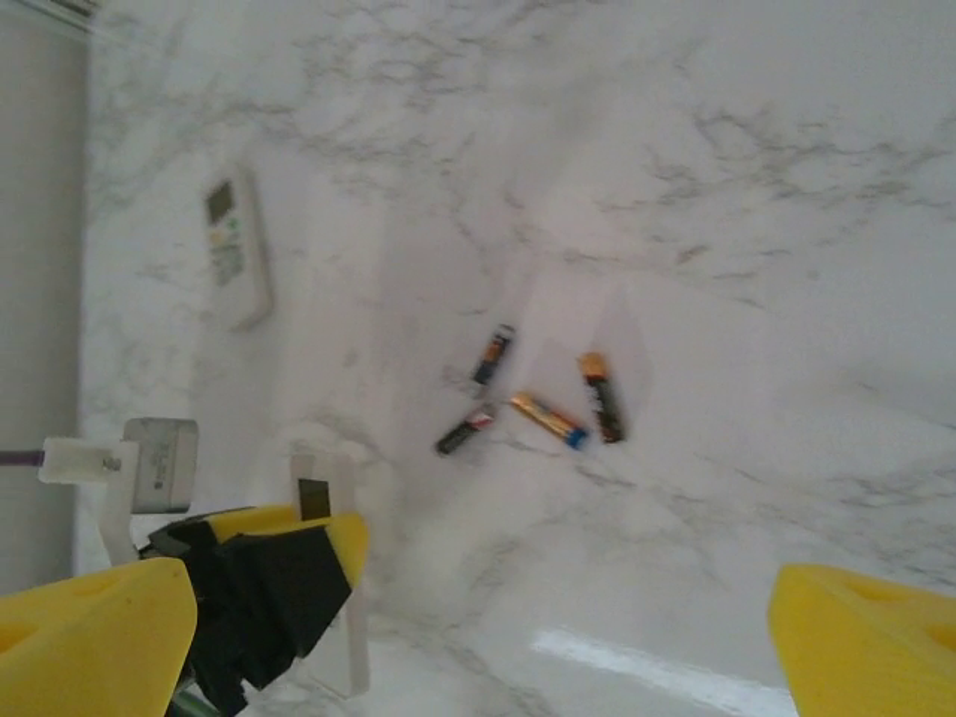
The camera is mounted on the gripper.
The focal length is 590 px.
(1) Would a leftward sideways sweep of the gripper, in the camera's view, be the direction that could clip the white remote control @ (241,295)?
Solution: Yes.
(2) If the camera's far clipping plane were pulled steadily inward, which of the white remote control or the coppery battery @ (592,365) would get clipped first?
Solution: The white remote control.
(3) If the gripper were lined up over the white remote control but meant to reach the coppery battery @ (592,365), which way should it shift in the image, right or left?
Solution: Right.
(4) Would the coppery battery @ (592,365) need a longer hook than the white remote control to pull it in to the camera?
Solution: No.
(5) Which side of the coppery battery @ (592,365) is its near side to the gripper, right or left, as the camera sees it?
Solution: Left.
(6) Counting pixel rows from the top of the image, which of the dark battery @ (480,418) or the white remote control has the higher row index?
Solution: The dark battery.
